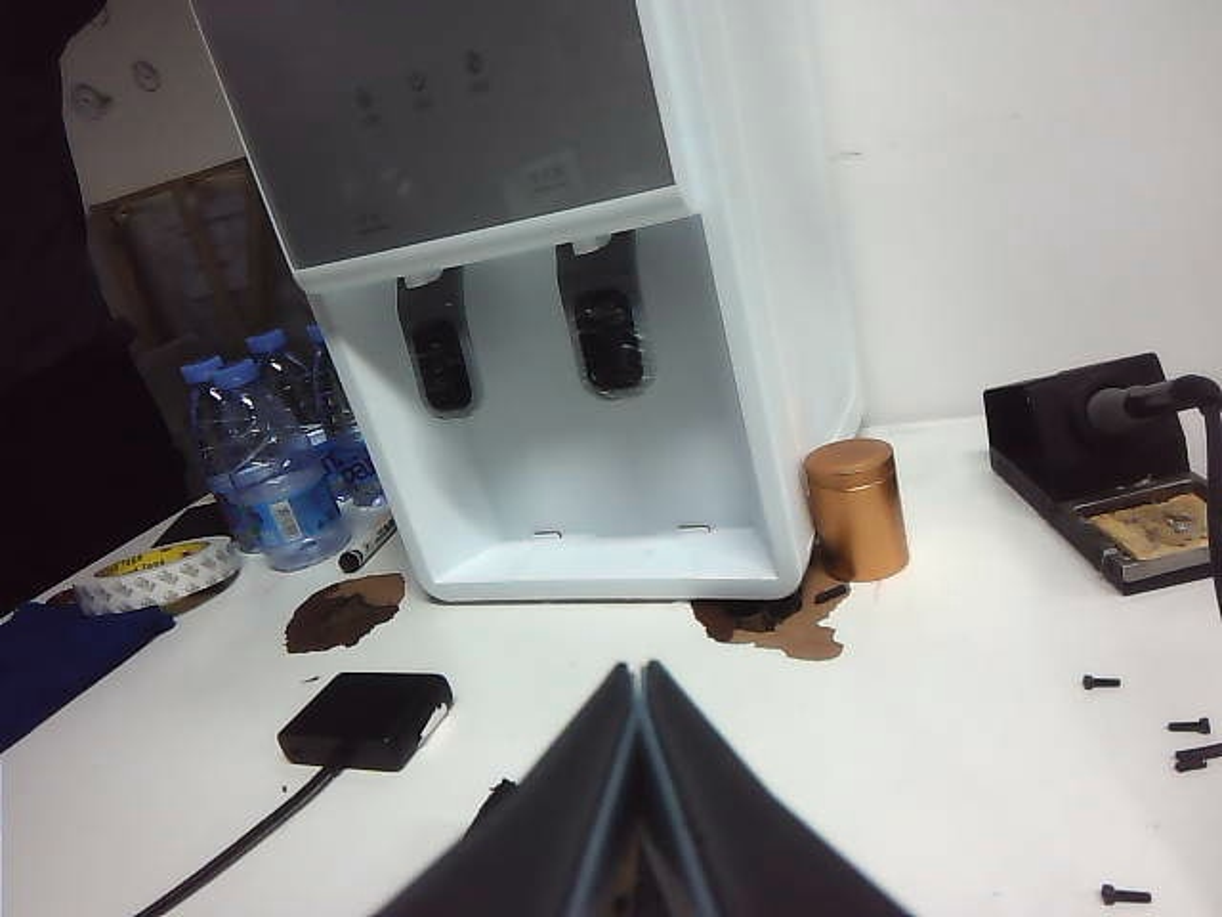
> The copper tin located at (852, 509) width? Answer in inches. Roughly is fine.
2 in.
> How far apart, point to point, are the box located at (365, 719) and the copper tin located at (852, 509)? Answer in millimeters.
264 mm.
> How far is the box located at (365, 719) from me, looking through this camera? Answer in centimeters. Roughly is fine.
42 cm.
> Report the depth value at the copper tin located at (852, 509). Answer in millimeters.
447 mm.
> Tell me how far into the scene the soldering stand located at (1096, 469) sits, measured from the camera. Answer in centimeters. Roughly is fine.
45 cm.
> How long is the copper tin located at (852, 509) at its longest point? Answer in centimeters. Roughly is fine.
8 cm.
